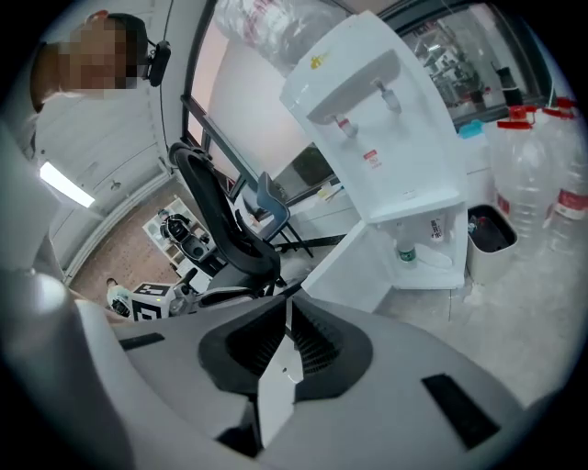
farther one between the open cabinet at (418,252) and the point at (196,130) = The point at (196,130).
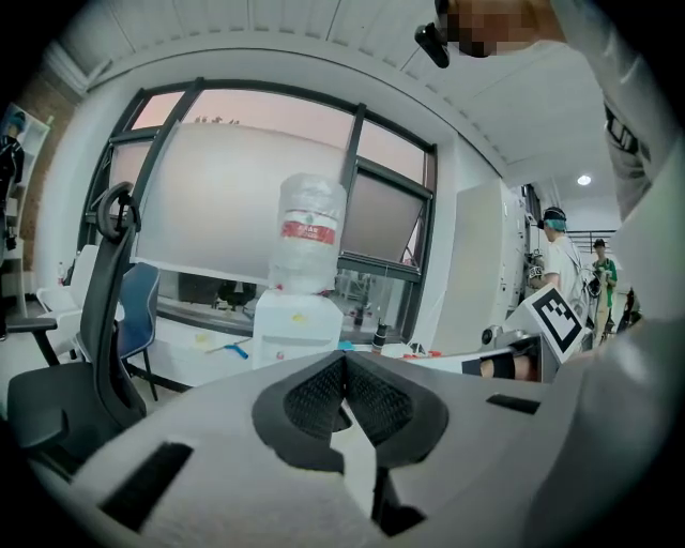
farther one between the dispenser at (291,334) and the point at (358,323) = The point at (358,323).
